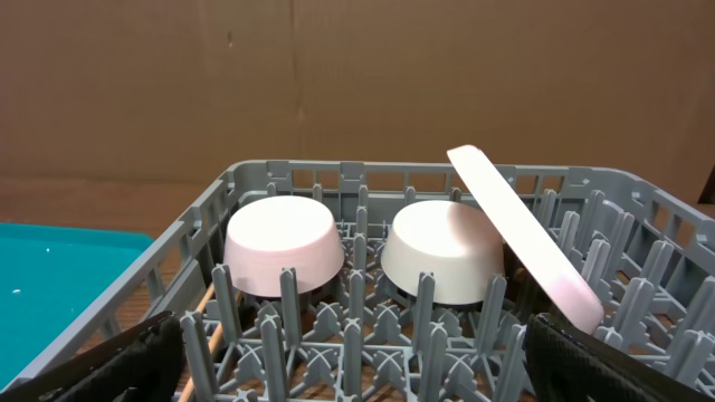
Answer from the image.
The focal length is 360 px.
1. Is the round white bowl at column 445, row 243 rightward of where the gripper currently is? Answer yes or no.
yes
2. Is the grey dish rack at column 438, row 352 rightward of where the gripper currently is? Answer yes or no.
yes
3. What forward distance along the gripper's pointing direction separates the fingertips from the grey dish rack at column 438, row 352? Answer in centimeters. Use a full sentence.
The approach depth from the fingertips to the grey dish rack at column 438, row 352 is about 9.9 centimeters.
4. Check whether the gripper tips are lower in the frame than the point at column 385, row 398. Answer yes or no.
No.
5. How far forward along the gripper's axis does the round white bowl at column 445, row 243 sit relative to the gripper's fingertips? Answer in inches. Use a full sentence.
The forward offset of the round white bowl at column 445, row 243 from the gripper's fingertips along the approach axis is 7.6 inches.
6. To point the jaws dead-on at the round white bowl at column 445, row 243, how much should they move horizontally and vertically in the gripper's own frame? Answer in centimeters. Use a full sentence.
To center the round white bowl at column 445, row 243 on the tool axis, the gripper moves 7.6 centimeters to the right and 9.1 centimeters down.
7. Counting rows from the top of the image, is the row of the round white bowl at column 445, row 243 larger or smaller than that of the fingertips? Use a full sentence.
The row number is smaller for the round white bowl at column 445, row 243.
